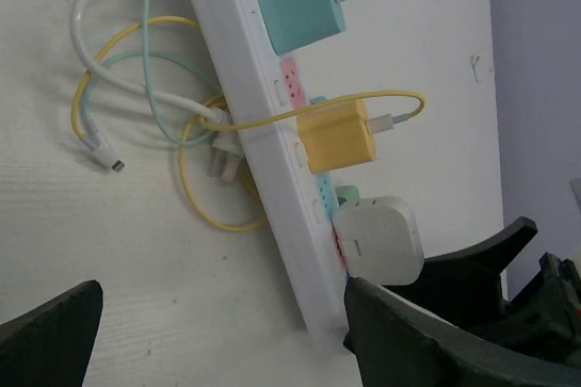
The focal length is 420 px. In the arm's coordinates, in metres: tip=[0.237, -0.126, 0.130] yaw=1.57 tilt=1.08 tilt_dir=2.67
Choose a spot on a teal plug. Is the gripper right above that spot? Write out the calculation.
Teal plug: at (300, 3)
Where the gripper would land: (91, 266)
Offset right in the image ≈ 0.087 m
Offset up in the image ≈ 0.155 m
Image right, in the arm's axes = (cos(yaw), sin(yaw)) = (cos(1.57), sin(1.57)) = (0.001, 1.000)
Image up, in the arm's axes = (-sin(yaw), cos(yaw)) = (-1.000, 0.001)
Move = offset right · image right + offset up · image up = 0.087 · (0.001, 1.000) + 0.155 · (-1.000, 0.001) = (-0.155, 0.087) m
Goal = tip + move = (0.237, -0.126) + (-0.155, 0.087) = (0.082, -0.039) m
Length of the move = √((-0.155)² + 0.087²) = 0.178 m
Lined up (within 0.02 m)? 0.178 ≥ 0.02, so no
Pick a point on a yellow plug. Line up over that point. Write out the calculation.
Yellow plug: at (338, 141)
Where the gripper would land: (91, 266)
Offset right in the image ≈ 0.130 m
Offset up in the image ≈ 0.080 m
Image right, in the arm's axes = (cos(yaw), sin(yaw)) = (cos(1.57), sin(1.57)) = (0.001, 1.000)
Image up, in the arm's axes = (-sin(yaw), cos(yaw)) = (-1.000, 0.001)
Move = offset right · image right + offset up · image up = 0.130 · (0.001, 1.000) + 0.080 · (-1.000, 0.001) = (-0.080, 0.130) m
Goal = tip + move = (0.237, -0.126) + (-0.080, 0.130) = (0.157, 0.004) m
Length of the move = √((-0.080)² + 0.130²) = 0.153 m
Lined up before the move (within 0.02 m)? 0.153 ≥ 0.02, so no
